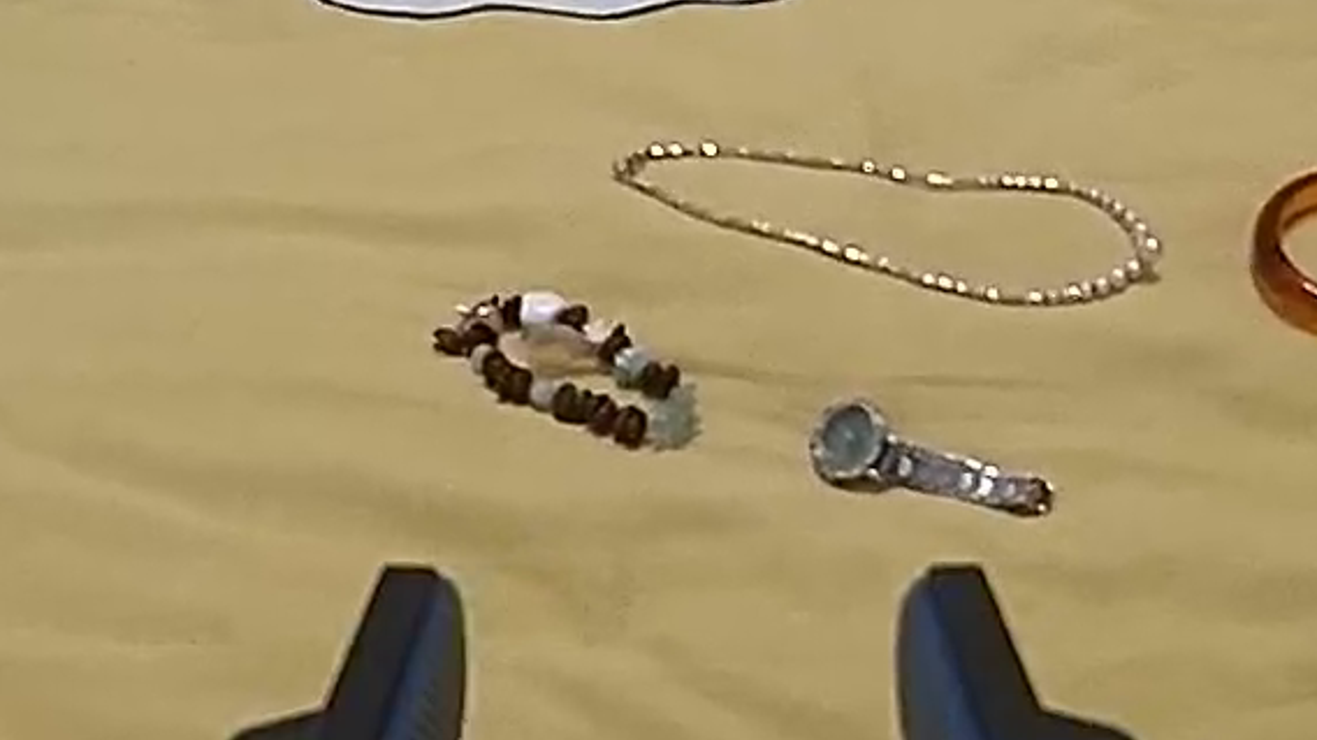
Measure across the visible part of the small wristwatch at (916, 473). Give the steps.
Physical size ≈ 6.4 cm
Endpoints: (813, 429), (1020, 517)
Size in the image = √((1020 - 813)² + (517 - 429)²) = 225 px
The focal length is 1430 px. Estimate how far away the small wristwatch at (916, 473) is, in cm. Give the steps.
Distance from the camera = focal length · physical size / size in the image = 1430 · 6.4 / 225 = 40.7 cm
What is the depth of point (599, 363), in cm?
42.8
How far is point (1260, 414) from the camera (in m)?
0.384
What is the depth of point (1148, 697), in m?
0.322
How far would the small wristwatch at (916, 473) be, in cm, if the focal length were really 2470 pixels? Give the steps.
Distance from the camera = focal length · physical size / size in the image = 2470 · 6.4 / 225 = 70.3 cm
